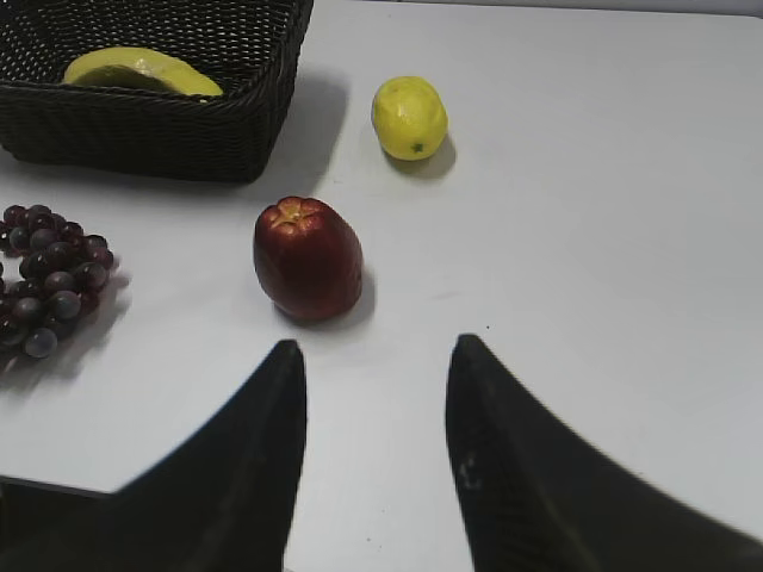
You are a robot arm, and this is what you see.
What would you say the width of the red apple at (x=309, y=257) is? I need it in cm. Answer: Probably around 7.2 centimetres.
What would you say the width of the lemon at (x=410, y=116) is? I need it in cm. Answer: Probably around 6.0 centimetres.
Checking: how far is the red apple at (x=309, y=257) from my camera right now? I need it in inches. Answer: 14.5 inches or so.
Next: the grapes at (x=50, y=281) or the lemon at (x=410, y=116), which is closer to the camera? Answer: The grapes, by the look of it.
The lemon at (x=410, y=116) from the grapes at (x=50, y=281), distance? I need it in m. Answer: 0.296 metres or so.
